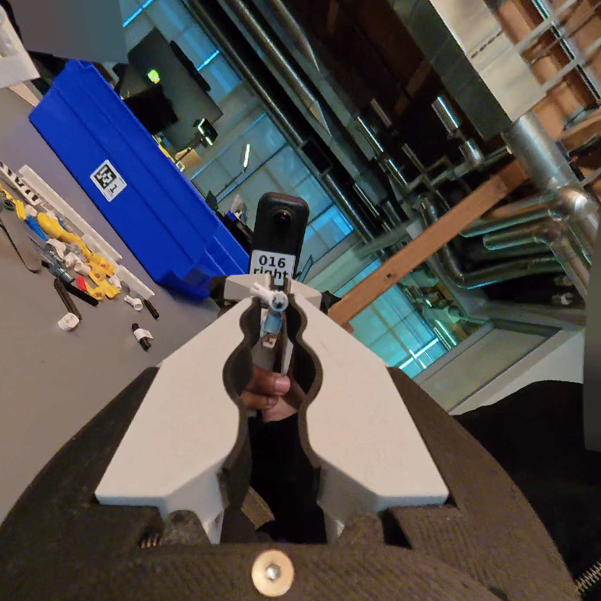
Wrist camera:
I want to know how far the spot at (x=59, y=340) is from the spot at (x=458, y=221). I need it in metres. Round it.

Around 3.18 metres

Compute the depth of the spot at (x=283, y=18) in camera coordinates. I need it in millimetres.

Around 4397 millimetres

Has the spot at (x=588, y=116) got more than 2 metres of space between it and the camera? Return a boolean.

True

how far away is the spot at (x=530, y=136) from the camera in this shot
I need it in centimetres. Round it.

Around 251 centimetres

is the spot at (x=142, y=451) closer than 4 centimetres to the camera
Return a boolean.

False

